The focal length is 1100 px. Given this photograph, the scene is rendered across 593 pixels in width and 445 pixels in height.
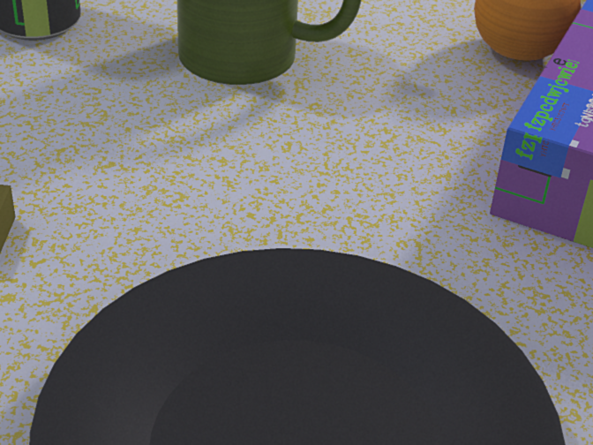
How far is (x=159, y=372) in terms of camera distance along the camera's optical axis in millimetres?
444

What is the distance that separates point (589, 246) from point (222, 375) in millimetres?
193

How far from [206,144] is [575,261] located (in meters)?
0.197

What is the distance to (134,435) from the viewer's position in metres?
0.420

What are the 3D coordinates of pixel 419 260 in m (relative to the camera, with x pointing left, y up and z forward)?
(-0.057, -0.018, 0.514)

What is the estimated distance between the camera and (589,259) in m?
0.521

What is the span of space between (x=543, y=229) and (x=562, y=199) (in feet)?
0.069

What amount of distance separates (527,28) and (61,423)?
353mm

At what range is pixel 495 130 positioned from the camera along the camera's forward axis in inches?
23.56

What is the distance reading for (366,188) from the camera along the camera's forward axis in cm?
55.4

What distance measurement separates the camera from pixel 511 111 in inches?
24.13

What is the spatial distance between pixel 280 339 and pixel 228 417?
0.047 metres

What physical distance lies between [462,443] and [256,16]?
274 millimetres

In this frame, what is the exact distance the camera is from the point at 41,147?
567 mm

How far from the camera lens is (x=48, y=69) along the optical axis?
624mm

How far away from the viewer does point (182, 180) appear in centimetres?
55.2

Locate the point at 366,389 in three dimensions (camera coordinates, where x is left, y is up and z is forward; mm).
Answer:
(-28, -68, 446)

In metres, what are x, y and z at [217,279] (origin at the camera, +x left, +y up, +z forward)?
(0.034, -0.025, 0.476)
